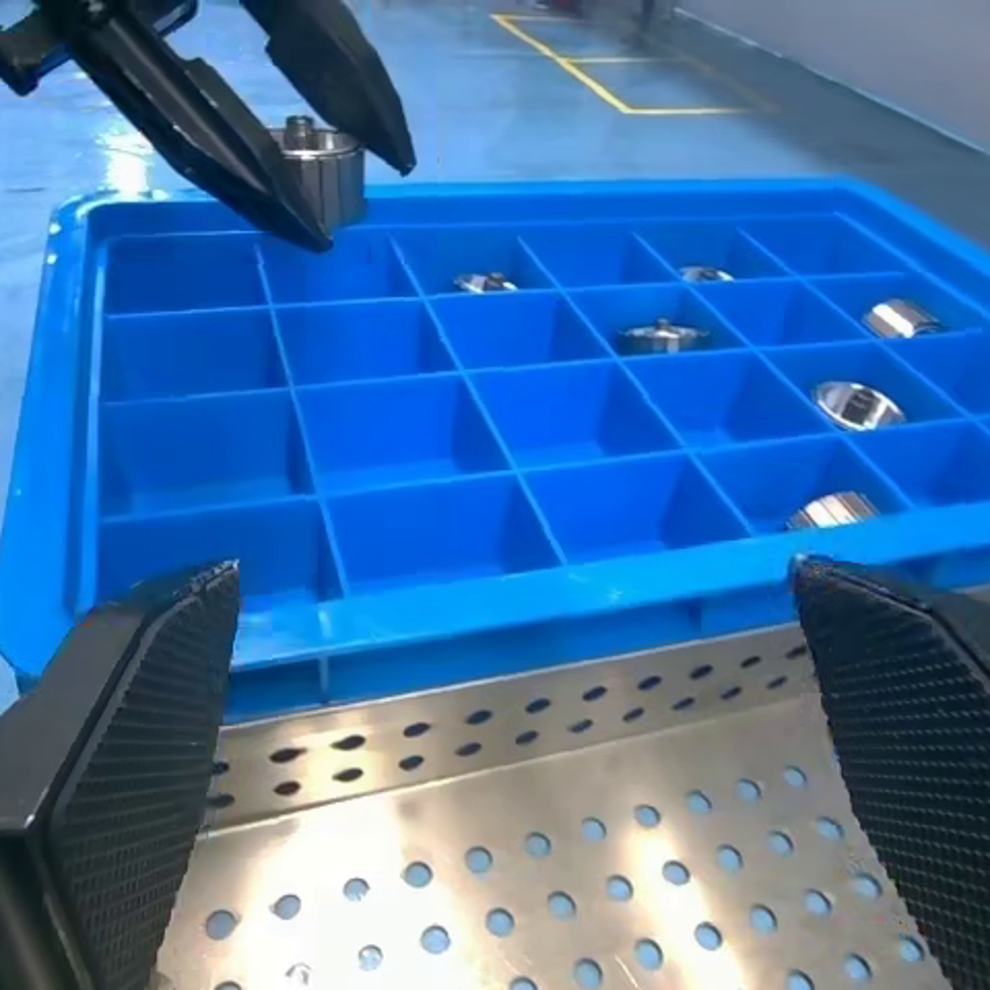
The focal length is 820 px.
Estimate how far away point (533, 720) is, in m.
0.204
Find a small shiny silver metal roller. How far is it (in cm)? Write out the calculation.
Location: (842, 506)
Endpoints: (789, 519), (872, 502)
Size in the image = √((872 − 789)² + (519 − 502)²) = 85 px
Physical size ≈ 2.6 cm
Depth = focal length × physical size ÷ size in the image = 820 × 2.6 ÷ 85 = 25.1 cm
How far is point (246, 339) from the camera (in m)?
0.297
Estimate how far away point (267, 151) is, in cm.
21.7
